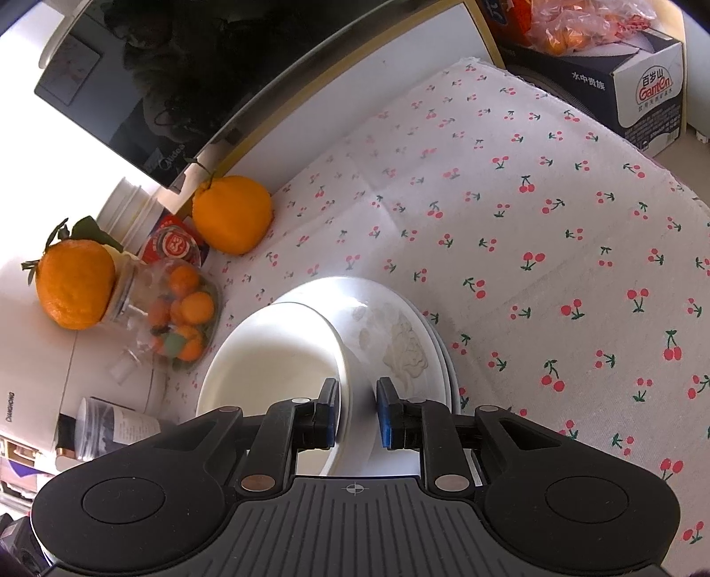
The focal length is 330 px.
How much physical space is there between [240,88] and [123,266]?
22.3 cm

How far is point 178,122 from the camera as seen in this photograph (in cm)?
27.8

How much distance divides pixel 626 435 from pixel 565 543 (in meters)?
0.133

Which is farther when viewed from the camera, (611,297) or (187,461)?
(611,297)

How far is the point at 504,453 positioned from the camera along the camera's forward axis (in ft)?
0.202

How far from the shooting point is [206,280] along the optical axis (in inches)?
14.08

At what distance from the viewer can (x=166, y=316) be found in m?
0.323

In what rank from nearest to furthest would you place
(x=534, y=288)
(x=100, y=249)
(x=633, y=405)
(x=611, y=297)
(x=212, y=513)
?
1. (x=212, y=513)
2. (x=633, y=405)
3. (x=611, y=297)
4. (x=534, y=288)
5. (x=100, y=249)

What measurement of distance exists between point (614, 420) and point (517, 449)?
0.379 feet

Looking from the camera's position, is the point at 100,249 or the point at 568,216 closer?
the point at 568,216

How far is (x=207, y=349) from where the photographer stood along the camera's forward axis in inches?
13.41

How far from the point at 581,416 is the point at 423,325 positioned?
9.9 centimetres

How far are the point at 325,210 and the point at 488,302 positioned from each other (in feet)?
0.658

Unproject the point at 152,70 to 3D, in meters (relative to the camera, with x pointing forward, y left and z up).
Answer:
(0.222, 0.205, 0.238)

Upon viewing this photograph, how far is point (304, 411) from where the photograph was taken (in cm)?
9.7

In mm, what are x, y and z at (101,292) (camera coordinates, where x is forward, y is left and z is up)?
(258, 251, 14)

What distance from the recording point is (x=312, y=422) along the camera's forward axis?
9.4cm

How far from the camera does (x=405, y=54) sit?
322mm

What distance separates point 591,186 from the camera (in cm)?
17.4

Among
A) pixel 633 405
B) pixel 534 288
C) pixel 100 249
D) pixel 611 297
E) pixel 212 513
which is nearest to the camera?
pixel 212 513

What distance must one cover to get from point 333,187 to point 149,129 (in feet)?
0.721

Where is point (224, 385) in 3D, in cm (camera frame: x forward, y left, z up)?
(17.5, 7.4, -4.5)

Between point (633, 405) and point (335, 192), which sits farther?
point (335, 192)
